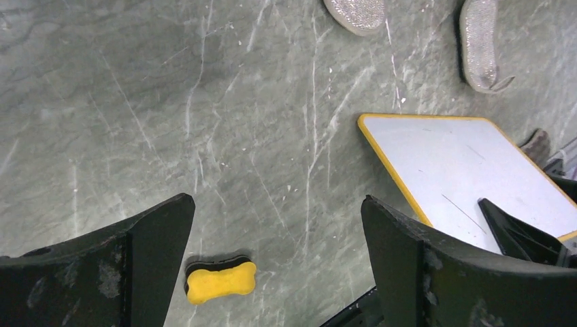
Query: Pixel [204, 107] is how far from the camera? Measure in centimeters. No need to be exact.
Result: Roughly 28 cm.
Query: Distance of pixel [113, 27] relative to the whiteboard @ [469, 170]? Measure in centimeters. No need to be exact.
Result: My estimate is 41 cm.
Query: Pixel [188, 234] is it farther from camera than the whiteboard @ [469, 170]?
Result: no
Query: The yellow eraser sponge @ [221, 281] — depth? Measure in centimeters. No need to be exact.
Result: Looks like 30 cm.
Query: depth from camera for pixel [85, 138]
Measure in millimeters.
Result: About 242 mm from the camera.
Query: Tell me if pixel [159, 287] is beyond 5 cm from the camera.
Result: yes
